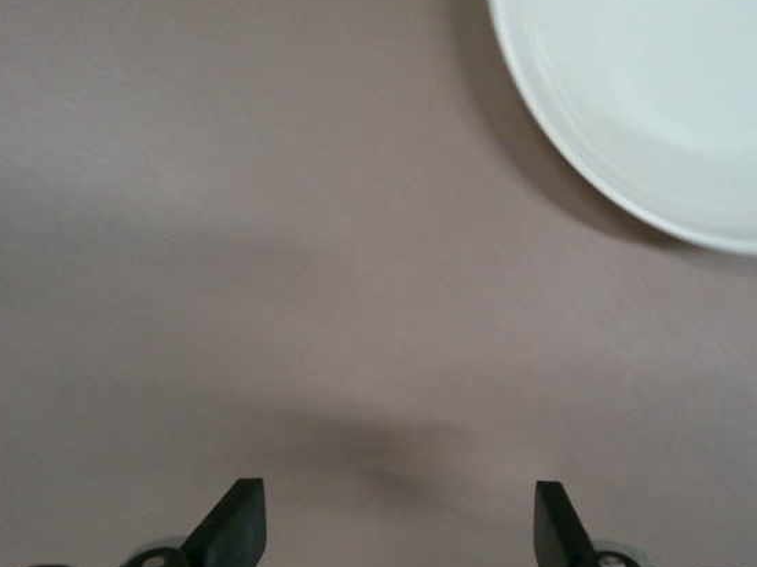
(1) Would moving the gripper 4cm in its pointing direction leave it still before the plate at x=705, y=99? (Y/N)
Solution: Y
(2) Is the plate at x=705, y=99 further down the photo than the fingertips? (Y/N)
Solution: N
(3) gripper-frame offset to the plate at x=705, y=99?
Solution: right: 11.5cm, up: 14.1cm, forward: 5.2cm
